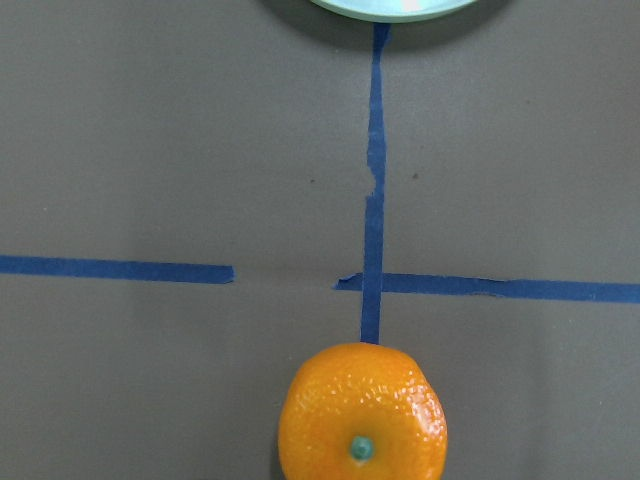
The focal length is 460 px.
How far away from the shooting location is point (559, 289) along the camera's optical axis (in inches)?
9.46

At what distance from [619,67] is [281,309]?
0.227 metres

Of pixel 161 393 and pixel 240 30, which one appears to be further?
pixel 240 30

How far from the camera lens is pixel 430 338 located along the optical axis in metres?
0.238

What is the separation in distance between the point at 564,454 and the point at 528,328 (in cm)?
6.4

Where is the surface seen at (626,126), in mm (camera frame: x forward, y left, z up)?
(250, -165, 61)

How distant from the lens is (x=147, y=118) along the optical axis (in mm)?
255

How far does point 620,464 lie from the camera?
23.0cm

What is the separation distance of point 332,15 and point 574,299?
20.2 centimetres

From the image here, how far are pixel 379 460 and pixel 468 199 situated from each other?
138mm

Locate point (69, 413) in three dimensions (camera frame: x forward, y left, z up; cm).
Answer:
(23.7, 13.0, -9.0)

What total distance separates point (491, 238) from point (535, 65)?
0.329 ft

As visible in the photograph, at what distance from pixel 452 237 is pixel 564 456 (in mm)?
122

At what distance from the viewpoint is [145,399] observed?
23.7 centimetres

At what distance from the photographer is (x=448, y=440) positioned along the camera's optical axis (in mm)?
232

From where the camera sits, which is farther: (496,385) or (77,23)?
(77,23)

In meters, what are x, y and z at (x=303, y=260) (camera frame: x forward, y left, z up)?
(0.244, 0.009, -0.012)

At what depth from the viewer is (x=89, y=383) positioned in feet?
0.784

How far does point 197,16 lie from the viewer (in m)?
0.262

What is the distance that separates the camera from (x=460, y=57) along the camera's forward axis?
256 mm

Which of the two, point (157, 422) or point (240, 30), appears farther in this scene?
point (240, 30)
